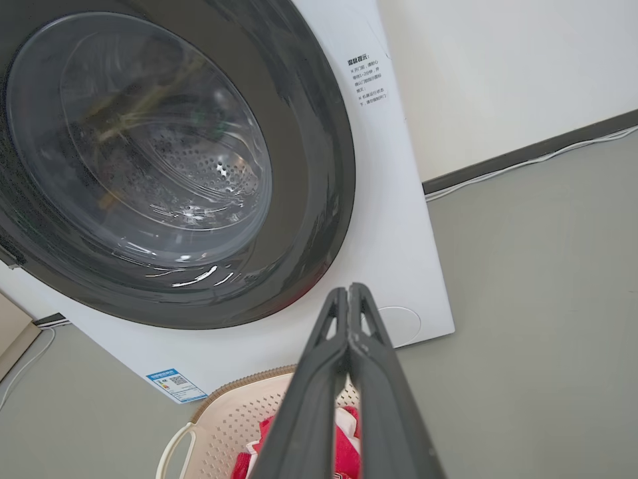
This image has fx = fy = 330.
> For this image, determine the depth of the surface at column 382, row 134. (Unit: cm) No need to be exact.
about 36 centimetres
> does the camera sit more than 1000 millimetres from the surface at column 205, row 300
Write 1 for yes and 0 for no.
0
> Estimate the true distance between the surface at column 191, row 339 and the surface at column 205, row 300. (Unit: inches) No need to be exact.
about 5 inches
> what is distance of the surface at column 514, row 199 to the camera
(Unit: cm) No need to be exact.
about 74 centimetres
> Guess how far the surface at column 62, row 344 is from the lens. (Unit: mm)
about 1110 millimetres
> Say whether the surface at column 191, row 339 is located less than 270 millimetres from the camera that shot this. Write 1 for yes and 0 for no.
0
